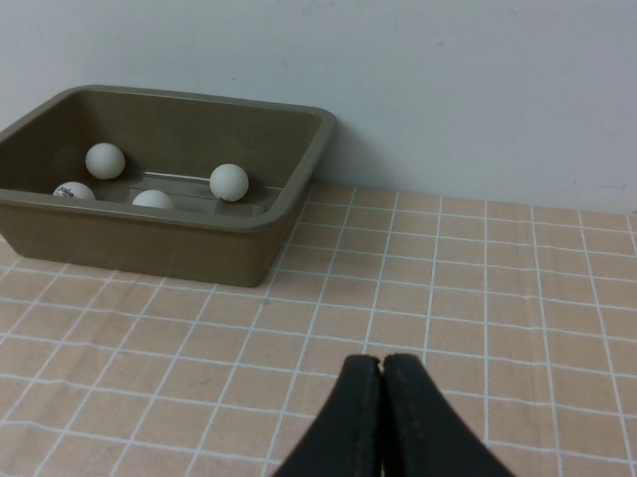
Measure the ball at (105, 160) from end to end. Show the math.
Real size ≈ 3.9 cm
Edges: (105, 143), (105, 179)
Apparent size = 179 − 143 = 36 px
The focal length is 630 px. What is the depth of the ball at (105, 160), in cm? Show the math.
Depth = focal length × real size / apparent size = 630 × 3.9 / 36 = 68.2 cm
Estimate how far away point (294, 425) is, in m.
0.447
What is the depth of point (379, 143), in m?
0.677
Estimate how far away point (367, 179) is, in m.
0.706
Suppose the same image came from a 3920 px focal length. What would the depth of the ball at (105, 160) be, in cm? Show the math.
Depth = focal length × real size / apparent size = 3920 × 3.9 / 36 = 424.7 cm
